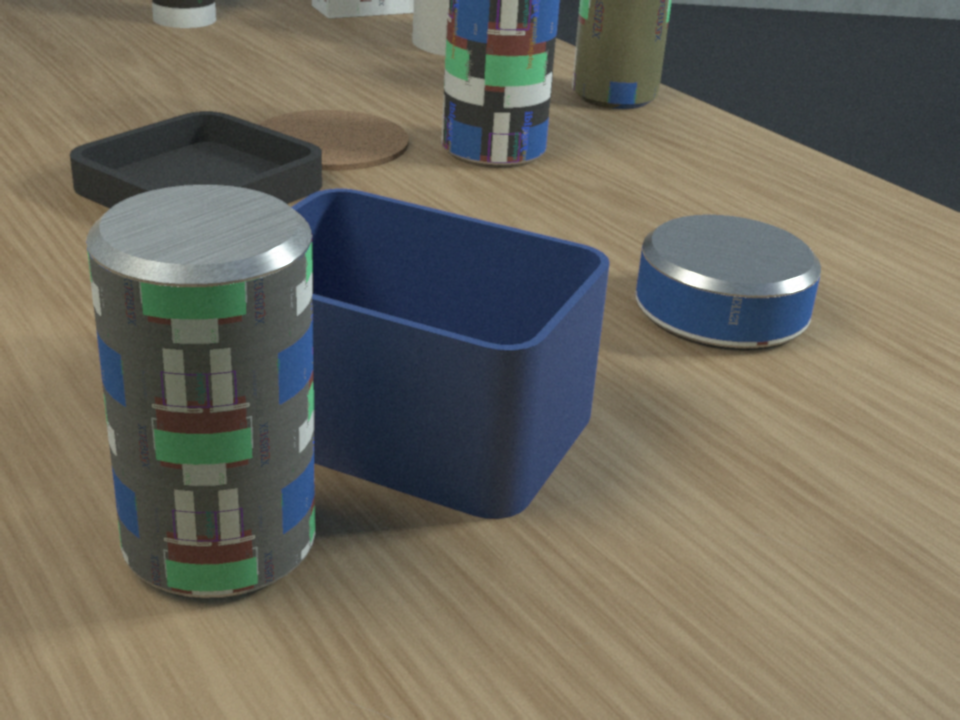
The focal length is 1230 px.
spatial distance the can at (207, 385) to the bin at (436, 382) (cm) = 9.6
physical length of the can at (207, 385) (cm) = 13.2
the can at (207, 385) width estimate (cm) = 6.3
depth reading for the can at (207, 385) (cm) = 35.8
